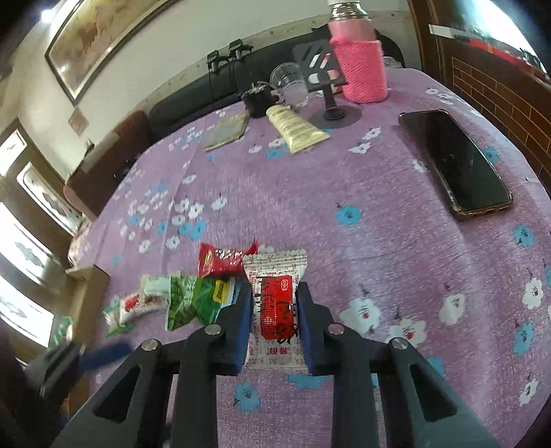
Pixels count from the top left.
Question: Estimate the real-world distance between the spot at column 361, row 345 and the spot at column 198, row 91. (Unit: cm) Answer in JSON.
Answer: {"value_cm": 158}

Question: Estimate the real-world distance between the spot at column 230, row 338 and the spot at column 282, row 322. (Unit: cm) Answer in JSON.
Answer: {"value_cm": 4}

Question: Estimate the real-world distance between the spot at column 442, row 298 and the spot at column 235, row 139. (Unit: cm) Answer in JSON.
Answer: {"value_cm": 37}

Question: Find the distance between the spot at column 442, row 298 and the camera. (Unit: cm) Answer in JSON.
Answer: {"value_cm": 10}

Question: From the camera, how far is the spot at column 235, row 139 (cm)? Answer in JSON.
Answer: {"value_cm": 35}

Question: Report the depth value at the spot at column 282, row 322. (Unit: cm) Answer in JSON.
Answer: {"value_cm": 10}

